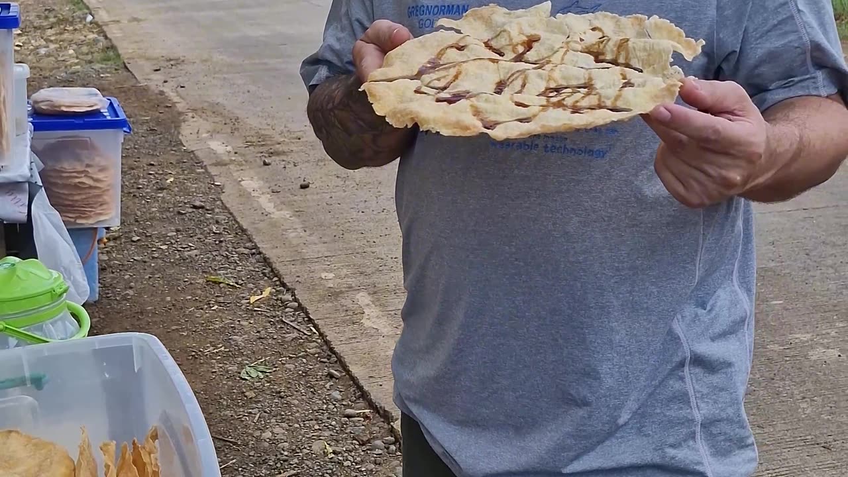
Query: Let's figure out how wide the white plastic container seen at <83, 163> is.
Result: ~0.29 m
Query: Distance of the plastic bag seen at <57, 247> from the lens?
Result: ~3.38 m
Query: The white plastic container seen at <83, 163> and the plastic bag seen at <57, 247>: distance?
Result: ~0.37 m
Query: From this vantage point, how far off is the white plastic container seen at <83, 163>?
Result: ~3.68 m
